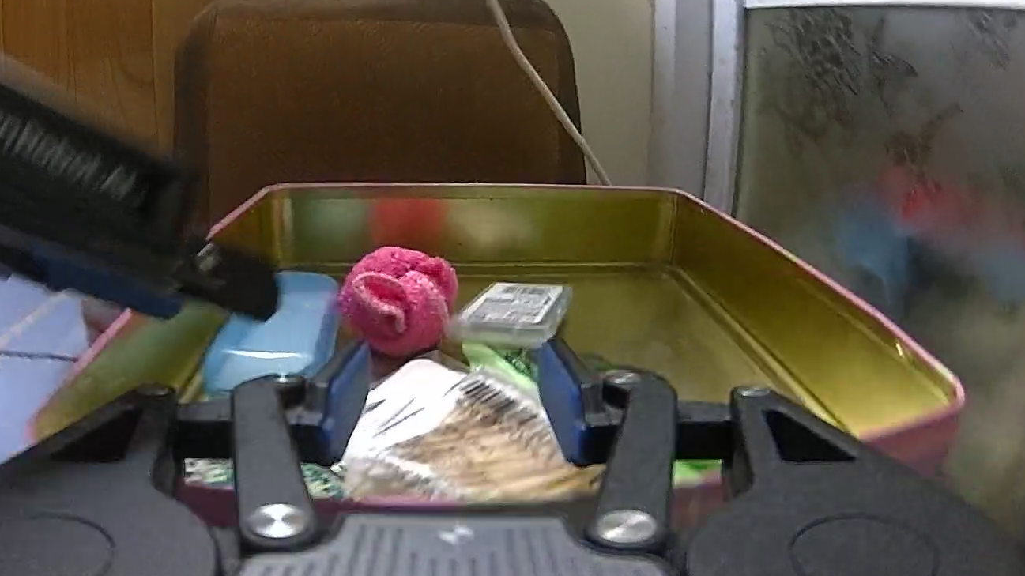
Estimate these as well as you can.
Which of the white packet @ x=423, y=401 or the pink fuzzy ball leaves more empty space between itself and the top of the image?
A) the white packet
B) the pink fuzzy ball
A
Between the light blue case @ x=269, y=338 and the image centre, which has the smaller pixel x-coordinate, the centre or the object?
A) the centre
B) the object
B
